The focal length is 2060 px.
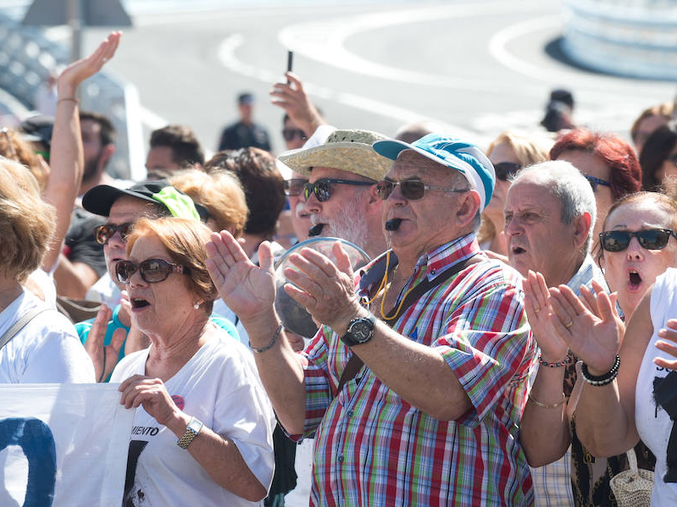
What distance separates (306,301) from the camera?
646 cm

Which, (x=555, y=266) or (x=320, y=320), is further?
(x=555, y=266)

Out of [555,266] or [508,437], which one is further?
[555,266]

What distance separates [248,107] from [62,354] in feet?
71.5

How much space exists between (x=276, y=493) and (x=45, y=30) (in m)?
55.0

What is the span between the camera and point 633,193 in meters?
9.96

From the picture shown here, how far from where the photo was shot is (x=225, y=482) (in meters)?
7.24

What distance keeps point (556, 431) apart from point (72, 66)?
5.24 metres

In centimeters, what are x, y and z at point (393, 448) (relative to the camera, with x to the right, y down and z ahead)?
(18, 65, 681)

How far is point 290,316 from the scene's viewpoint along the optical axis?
8767 mm

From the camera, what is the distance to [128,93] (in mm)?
28424

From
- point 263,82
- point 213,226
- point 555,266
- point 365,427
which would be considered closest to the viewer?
point 365,427

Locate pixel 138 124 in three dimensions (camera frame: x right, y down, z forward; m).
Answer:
(-2.66, -1.72, 27.39)

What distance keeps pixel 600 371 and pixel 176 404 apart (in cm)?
163

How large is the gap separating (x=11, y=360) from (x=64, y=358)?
0.21 metres

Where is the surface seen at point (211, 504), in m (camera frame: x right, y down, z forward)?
(-0.45, 0.90, 7.33)

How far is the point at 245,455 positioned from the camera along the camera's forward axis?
7303 mm

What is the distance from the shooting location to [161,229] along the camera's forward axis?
26.1 feet

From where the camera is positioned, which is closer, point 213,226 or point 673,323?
point 673,323

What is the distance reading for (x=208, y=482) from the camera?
7.35 metres

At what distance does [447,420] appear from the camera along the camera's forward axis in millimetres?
6689

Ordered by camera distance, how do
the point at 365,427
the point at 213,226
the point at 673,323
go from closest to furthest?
the point at 673,323 < the point at 365,427 < the point at 213,226

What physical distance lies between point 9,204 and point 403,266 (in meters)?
1.57
